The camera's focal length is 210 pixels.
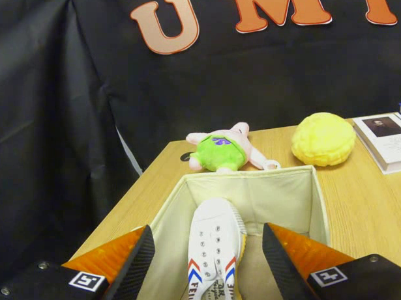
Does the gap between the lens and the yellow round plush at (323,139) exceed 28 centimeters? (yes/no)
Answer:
Yes.
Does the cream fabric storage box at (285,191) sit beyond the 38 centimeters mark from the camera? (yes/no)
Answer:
No.
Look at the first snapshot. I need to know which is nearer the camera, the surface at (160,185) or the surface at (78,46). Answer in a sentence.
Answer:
Measured from the camera, the closer of the surface at (160,185) and the surface at (78,46) is the surface at (160,185).
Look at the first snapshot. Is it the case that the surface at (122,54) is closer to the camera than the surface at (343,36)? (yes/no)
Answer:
No.
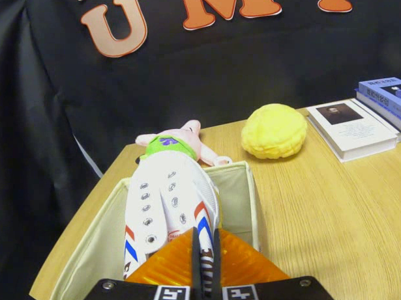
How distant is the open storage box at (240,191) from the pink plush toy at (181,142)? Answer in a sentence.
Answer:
Between the pink plush toy at (181,142) and the open storage box at (240,191), the distance is 28.0 centimeters.
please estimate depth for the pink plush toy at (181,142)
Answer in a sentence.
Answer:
The pink plush toy at (181,142) is at a depth of 50.9 centimeters.
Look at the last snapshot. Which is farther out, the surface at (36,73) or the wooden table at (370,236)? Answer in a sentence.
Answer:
Between the wooden table at (370,236) and the surface at (36,73), the one that lies farther from the camera is the surface at (36,73).
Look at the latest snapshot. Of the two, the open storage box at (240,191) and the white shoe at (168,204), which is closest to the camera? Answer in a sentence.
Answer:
Of the two, the open storage box at (240,191) and the white shoe at (168,204), the one nearest the camera is the white shoe.
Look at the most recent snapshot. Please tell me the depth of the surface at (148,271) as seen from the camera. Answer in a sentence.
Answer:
The photo places the surface at (148,271) at a depth of 9.0 centimeters.
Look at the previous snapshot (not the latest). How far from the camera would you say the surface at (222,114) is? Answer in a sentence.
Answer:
The distance from the camera to the surface at (222,114) is 85.4 centimeters.
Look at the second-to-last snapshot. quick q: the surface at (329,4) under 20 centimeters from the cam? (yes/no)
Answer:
No.
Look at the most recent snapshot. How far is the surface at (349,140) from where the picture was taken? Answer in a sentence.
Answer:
The z-distance from the camera to the surface at (349,140) is 39.6 centimeters.
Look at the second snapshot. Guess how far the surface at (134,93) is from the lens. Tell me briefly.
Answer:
The depth at the surface at (134,93) is 81.3 centimeters.
